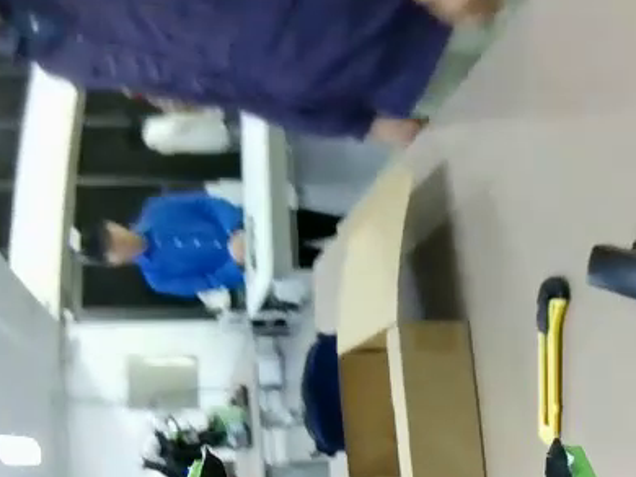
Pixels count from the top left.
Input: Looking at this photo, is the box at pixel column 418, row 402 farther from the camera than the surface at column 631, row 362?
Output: Yep.
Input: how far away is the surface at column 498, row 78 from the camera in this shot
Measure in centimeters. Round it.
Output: I'd say 58 centimeters.
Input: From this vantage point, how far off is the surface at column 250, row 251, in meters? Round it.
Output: The surface at column 250, row 251 sits about 2.34 meters away.
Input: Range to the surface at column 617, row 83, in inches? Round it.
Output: The depth is 16 inches.
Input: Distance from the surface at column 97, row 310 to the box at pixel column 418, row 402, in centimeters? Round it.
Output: Somewhere around 608 centimeters.
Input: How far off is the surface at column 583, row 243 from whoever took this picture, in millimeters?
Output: 449 millimeters.
